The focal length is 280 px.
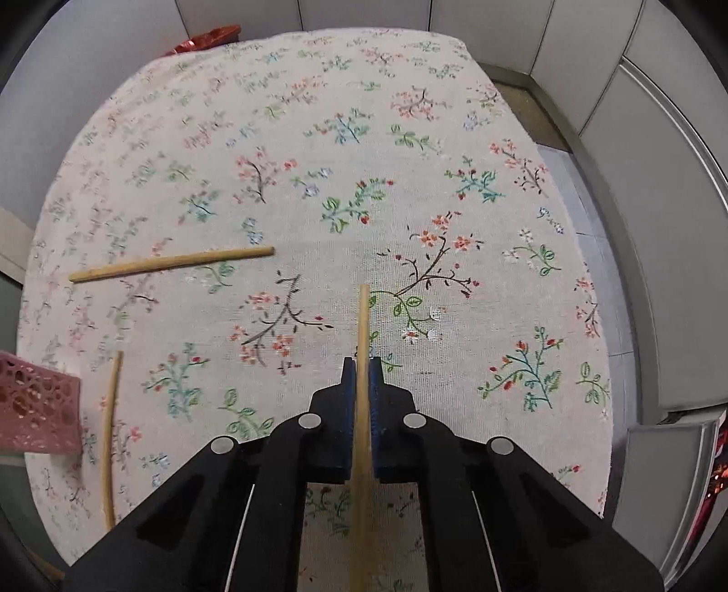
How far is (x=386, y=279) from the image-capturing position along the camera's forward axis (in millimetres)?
146

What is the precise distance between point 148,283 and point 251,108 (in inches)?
7.23

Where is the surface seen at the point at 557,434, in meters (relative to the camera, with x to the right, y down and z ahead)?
(0.104, 0.074, 0.111)

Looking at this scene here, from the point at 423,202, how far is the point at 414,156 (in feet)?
0.139

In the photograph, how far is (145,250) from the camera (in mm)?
162

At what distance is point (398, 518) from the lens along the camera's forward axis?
104 mm

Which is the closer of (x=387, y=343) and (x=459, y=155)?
(x=387, y=343)

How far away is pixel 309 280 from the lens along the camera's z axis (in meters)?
0.148

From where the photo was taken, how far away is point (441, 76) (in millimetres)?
215

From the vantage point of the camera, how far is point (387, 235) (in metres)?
0.155

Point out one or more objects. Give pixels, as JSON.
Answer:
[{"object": "holder", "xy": [37, 405]}, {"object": "thin stick", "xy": [109, 437]}]

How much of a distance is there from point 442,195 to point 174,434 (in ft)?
0.718

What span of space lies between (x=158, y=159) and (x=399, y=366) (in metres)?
0.283

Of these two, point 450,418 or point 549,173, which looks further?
point 549,173

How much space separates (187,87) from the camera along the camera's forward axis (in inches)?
9.44

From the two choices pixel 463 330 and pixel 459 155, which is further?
pixel 459 155

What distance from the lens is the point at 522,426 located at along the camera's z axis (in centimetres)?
11.6

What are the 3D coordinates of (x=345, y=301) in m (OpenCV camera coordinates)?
(-0.010, 0.002, 0.143)
